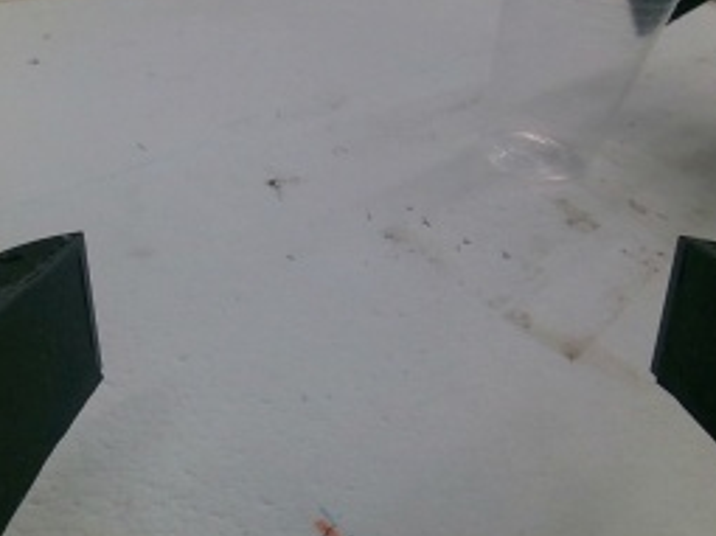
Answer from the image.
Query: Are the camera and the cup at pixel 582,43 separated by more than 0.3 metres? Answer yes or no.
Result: no
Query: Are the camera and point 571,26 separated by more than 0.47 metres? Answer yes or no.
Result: no
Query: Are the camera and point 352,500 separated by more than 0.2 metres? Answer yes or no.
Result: no
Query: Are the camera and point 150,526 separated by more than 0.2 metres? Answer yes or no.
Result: no
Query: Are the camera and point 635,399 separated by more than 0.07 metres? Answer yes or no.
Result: yes
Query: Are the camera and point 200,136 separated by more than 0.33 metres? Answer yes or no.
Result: no
